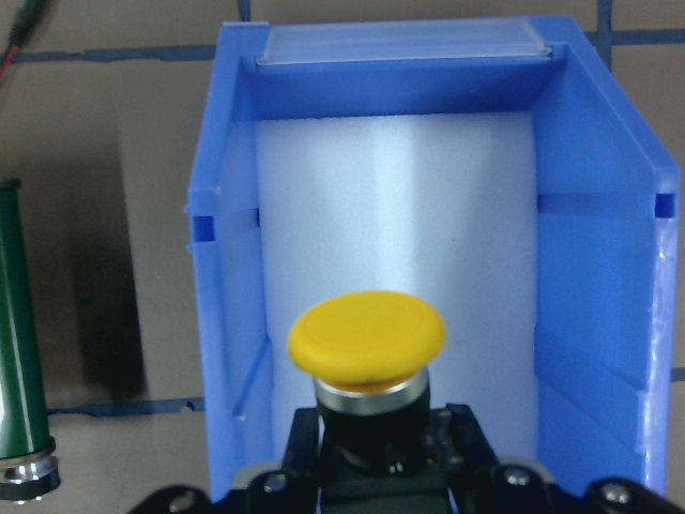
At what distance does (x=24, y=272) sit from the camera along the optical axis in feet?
0.904

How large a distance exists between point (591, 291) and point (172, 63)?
0.289 m

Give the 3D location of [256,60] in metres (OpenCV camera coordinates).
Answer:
(-0.046, -0.103, 0.260)

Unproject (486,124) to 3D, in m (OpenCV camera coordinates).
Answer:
(0.088, -0.082, 0.309)

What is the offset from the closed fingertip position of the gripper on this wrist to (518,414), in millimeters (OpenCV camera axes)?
(103, 47, 169)

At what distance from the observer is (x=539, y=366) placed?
0.320 metres

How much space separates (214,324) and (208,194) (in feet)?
0.177

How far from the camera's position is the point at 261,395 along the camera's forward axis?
10.79 inches

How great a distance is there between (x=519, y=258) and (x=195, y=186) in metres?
0.209

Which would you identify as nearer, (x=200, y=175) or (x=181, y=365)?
(x=200, y=175)

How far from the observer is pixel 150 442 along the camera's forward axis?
1.158 ft

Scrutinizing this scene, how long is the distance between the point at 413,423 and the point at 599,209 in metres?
0.175

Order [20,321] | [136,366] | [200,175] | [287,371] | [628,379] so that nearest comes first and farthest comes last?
[200,175], [628,379], [20,321], [287,371], [136,366]

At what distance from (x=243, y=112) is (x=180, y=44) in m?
0.101

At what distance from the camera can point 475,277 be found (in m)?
0.318

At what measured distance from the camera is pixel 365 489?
0.129m

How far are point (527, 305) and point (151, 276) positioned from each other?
250 millimetres

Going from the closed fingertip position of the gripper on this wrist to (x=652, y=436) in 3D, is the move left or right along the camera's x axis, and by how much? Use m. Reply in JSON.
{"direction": "right", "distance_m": 0.130}

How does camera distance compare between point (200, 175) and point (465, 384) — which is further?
point (465, 384)

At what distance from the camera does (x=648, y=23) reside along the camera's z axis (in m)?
0.330

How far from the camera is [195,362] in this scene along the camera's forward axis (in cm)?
34.7

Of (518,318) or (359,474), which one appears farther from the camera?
(518,318)

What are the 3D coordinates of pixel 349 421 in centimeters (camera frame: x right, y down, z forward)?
(0.1, 4.4, 13.4)

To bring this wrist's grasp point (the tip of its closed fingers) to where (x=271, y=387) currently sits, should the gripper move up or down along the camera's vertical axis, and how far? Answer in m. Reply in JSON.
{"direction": "down", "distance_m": 0.023}

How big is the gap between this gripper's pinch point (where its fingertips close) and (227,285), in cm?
9.5

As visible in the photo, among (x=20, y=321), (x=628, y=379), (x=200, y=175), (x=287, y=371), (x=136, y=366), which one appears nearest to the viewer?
(x=200, y=175)

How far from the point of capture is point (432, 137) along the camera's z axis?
12.17 inches
